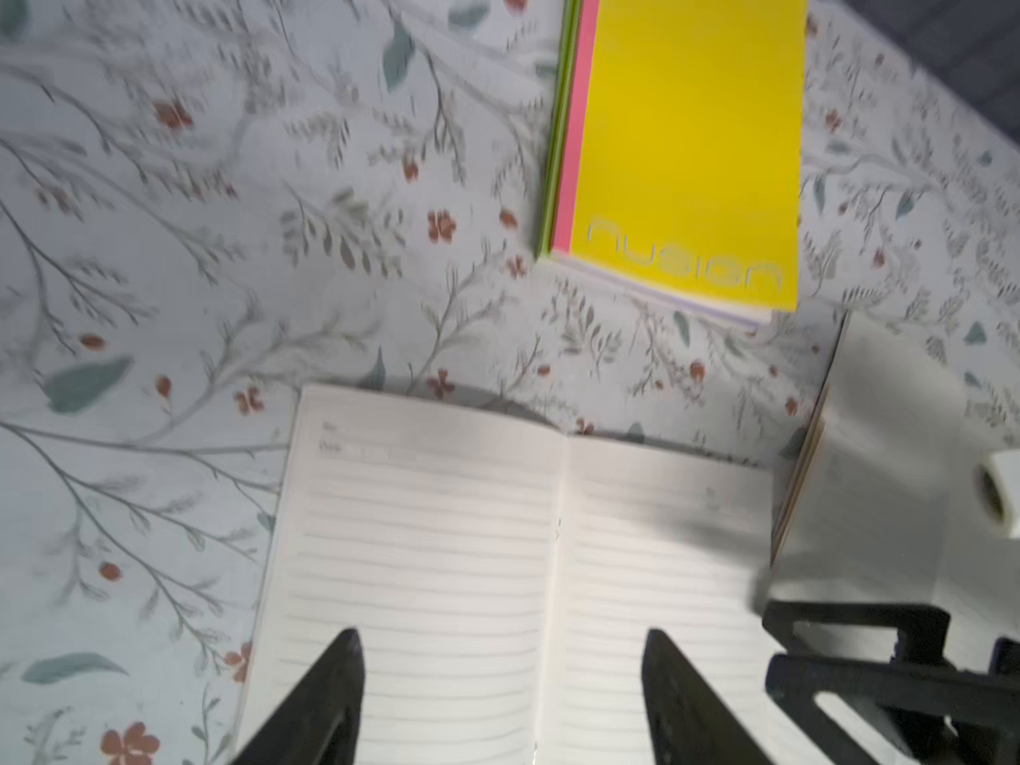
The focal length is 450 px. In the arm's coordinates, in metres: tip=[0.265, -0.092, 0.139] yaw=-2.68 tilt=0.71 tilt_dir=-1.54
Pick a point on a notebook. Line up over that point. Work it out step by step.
Notebook: pixel (503, 545)
Spot straight below the gripper: (411, 556)
Error right in the picture: about 0.047 m
Error up in the picture: about 0.003 m
Picture right, in the arm's axes = (cos(yaw), sin(yaw)) = (cos(-2.68), sin(-2.68)) = (-0.895, -0.445)
Picture up, in the arm's axes = (-sin(yaw), cos(yaw)) = (0.445, -0.895)
Move = error right * picture right + error up * picture up = 0.047 * (-0.895, -0.445) + 0.003 * (0.445, -0.895) = (-0.041, -0.024) m
Goal = tip + move = (0.265, -0.092) + (-0.041, -0.024) = (0.224, -0.116) m
Length of the move = sqrt((-0.041)^2 + (-0.024)^2) = 0.048 m
Lined up before moving (within 0.02 m)? 0.048 >= 0.02, so no
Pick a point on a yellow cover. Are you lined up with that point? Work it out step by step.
Yellow cover: pixel (686, 209)
Spot straight below the gripper: (411, 556)
Error right in the picture: about 0.148 m
Error up in the picture: about 0.178 m
Picture right, in the arm's axes = (cos(yaw), sin(yaw)) = (cos(-2.68), sin(-2.68)) = (-0.895, -0.445)
Picture up, in the arm's axes = (-sin(yaw), cos(yaw)) = (0.445, -0.895)
Move = error right * picture right + error up * picture up = 0.148 * (-0.895, -0.445) + 0.178 * (0.445, -0.895) = (-0.053, -0.225) m
Goal = tip + move = (0.265, -0.092) + (-0.053, -0.225) = (0.212, -0.317) m
Length of the move = sqrt((-0.053)^2 + (-0.225)^2) = 0.231 m
Lined up (within 0.02 m)? 0.231 >= 0.02, so no
